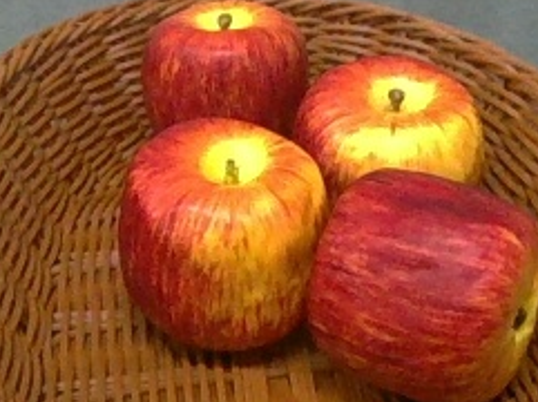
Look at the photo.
- From this vantage point, how far off is the apple at (429,264)? In mm, please. Roughly is fine. Answer in JSON.
- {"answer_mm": 243}
- how wide the apple at (429,264) is? In mm, please. Roughly is fine. Answer in JSON.
- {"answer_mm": 66}
